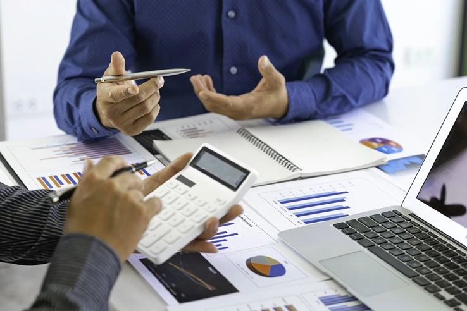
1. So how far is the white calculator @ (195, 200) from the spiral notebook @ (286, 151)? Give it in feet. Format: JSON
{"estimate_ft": 1.1}
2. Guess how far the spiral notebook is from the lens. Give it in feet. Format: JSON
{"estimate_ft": 4.8}
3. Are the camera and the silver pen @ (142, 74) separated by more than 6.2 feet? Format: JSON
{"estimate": false}
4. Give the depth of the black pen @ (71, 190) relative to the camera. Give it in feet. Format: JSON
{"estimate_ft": 3.6}
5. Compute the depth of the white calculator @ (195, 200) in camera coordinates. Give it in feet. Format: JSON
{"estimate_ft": 3.8}
